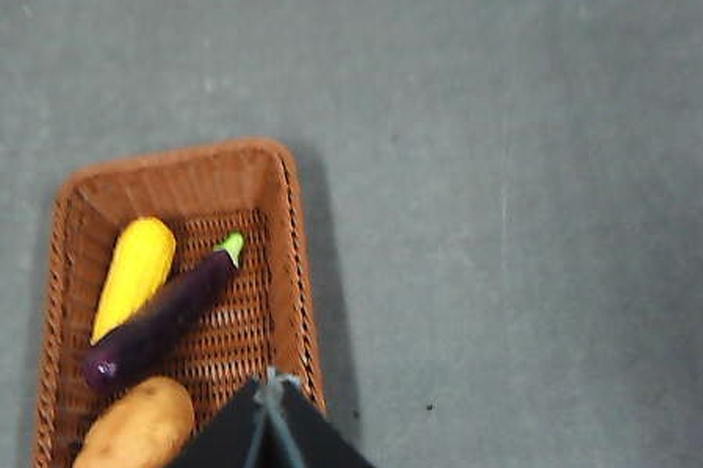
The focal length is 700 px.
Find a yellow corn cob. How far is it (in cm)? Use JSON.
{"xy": [146, 243], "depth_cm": 53.6}
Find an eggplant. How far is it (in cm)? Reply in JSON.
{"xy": [135, 346], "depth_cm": 47.3}
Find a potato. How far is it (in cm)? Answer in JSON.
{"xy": [143, 431], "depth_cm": 45.5}
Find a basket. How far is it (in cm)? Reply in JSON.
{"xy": [237, 185], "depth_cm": 57.6}
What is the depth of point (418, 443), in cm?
49.6
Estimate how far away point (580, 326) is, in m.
0.518
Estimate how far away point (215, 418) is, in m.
0.108
